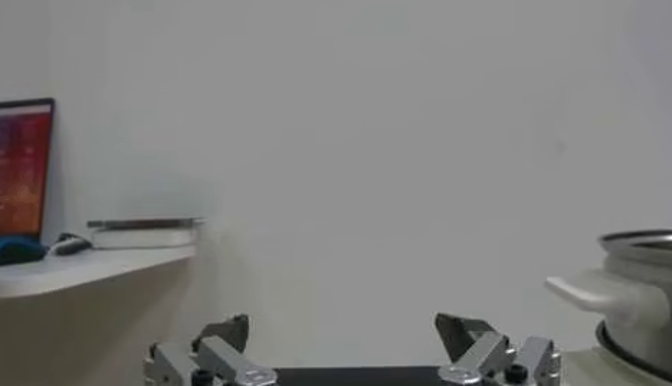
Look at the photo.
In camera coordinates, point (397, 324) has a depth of 0.667 m.
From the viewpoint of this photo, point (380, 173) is 0.679 m away.
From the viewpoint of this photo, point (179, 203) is 0.723 m away.
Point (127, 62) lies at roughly 0.750 m from the camera.
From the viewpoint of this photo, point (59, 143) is 0.761 m away.
